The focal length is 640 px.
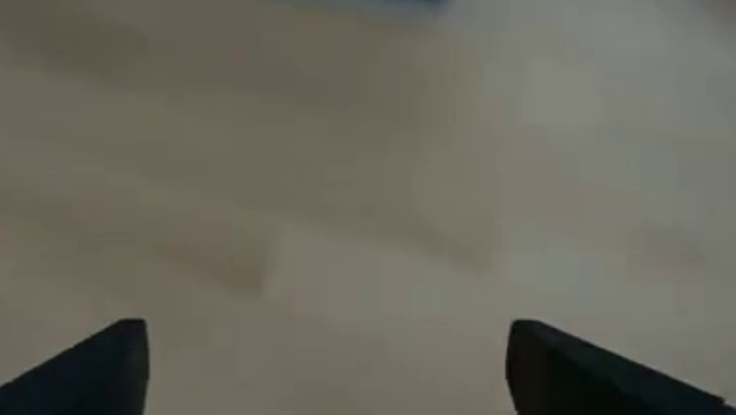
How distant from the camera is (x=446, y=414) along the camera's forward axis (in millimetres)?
309

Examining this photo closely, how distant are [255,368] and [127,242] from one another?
92mm

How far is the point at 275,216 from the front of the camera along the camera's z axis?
0.34m

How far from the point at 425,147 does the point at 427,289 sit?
0.268ft

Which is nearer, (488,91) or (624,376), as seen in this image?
(624,376)

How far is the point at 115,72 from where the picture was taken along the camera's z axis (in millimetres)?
356

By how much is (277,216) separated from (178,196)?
53mm

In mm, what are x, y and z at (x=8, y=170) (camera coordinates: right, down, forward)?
(-195, -20, 325)

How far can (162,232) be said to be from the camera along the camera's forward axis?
319mm

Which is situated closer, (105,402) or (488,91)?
(105,402)

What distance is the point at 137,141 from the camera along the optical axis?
339 mm

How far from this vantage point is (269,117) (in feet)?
1.19

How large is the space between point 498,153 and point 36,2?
0.947 ft

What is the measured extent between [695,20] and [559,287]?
0.19m

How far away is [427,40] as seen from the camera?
0.40m

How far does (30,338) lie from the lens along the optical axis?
293 mm

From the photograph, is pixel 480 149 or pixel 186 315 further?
pixel 480 149

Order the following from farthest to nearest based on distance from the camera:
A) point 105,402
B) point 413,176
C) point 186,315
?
point 413,176 → point 186,315 → point 105,402

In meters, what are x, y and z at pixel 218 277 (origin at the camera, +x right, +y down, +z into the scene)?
(-0.076, 0.035, 0.316)

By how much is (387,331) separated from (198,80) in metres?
0.17

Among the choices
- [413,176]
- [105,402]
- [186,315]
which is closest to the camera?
[105,402]

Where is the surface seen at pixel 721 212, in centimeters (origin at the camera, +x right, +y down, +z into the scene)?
(18.3, 0.3, 36.9)

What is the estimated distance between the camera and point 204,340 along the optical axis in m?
0.30
